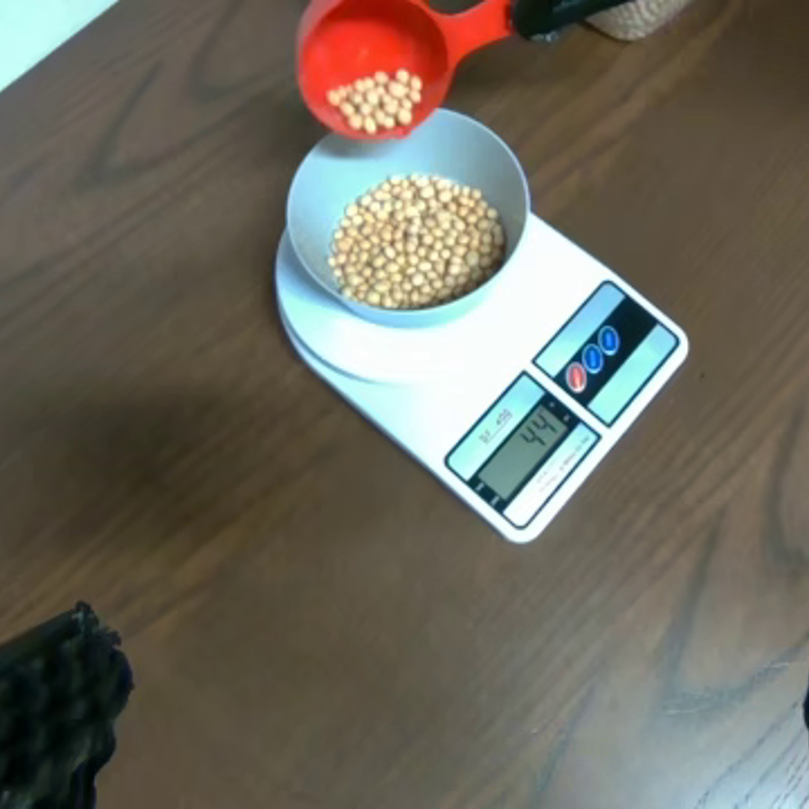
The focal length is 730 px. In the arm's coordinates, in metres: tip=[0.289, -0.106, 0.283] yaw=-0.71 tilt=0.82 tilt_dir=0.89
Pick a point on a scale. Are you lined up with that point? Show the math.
Scale: at (506, 392)
Spot straight below the gripper: (481, 677)
Offset right in the image ≈ 0.014 m
Offset up in the image ≈ 0.145 m
Image right, in the arm's axes = (cos(yaw), sin(yaw)) = (cos(-0.71), sin(-0.71)) = (0.758, -0.652)
Image up, in the arm's axes = (-sin(yaw), cos(yaw)) = (0.652, 0.758)
Move = offset right × image right + offset up × image up = 0.014 × (0.758, -0.652) + 0.145 × (0.652, 0.758) = (0.105, 0.101) m
Target = tip + move = (0.289, -0.106) + (0.105, 0.101) = (0.394, -0.005) m
Distance to move = √(0.105² + 0.101²) = 0.146 m
Lined up (within 0.02 m)? 0.146 ≥ 0.02, so no
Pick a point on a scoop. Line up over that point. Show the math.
Scoop: at (362, 37)
Spot straight below the gripper: (481, 677)
Offset right in the image ≈ -0.050 m
Offset up in the image ≈ 0.255 m
Image right, in the arm's axes = (cos(yaw), sin(yaw)) = (cos(-0.71), sin(-0.71)) = (0.758, -0.652)
Image up, in the arm's axes = (-sin(yaw), cos(yaw)) = (0.652, 0.758)
Move = offset right × image right + offset up × image up = -0.050 × (0.758, -0.652) + 0.255 × (0.652, 0.758) = (0.128, 0.226) m
Target = tip + move = (0.289, -0.106) + (0.128, 0.226) = (0.417, 0.120) m
Distance to move = √(0.128² + 0.226²) = 0.260 m
Already lined up (within 0.02 m)? 0.260 ≥ 0.02, so no
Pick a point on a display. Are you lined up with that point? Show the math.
Display: at (538, 437)
Spot straight below the gripper: (481, 677)
Offset right in the image ≈ 0.030 m
Offset up in the image ≈ 0.121 m
Image right, in the arm's axes = (cos(yaw), sin(yaw)) = (cos(-0.71), sin(-0.71)) = (0.758, -0.652)
Image up, in the arm's axes = (-sin(yaw), cos(yaw)) = (0.652, 0.758)
Move = offset right × image right + offset up × image up = 0.030 × (0.758, -0.652) + 0.121 × (0.652, 0.758) = (0.102, 0.072) m
Target = tip + move = (0.289, -0.106) + (0.102, 0.072) = (0.391, -0.034) m
Distance to move = √(0.102² + 0.072²) = 0.125 m
Lined up (within 0.02 m)? 0.125 ≥ 0.02, so no
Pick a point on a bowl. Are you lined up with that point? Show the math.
Bowl: at (452, 149)
Spot straight below the gripper: (481, 677)
Offset right in the image ≈ -0.016 m
Offset up in the image ≈ 0.267 m
Image right, in the arm's axes = (cos(yaw), sin(yaw)) = (cos(-0.71), sin(-0.71)) = (0.758, -0.652)
Image up, in the arm's axes = (-sin(yaw), cos(yaw)) = (0.652, 0.758)
Move = offset right × image right + offset up × image up = -0.016 × (0.758, -0.652) + 0.267 × (0.652, 0.758) = (0.162, 0.213) m
Target = tip + move = (0.289, -0.106) + (0.162, 0.213) = (0.451, 0.107) m
Distance to move = √(0.162² + 0.213²) = 0.268 m
Lined up (within 0.02 m)? 0.268 ≥ 0.02, so no
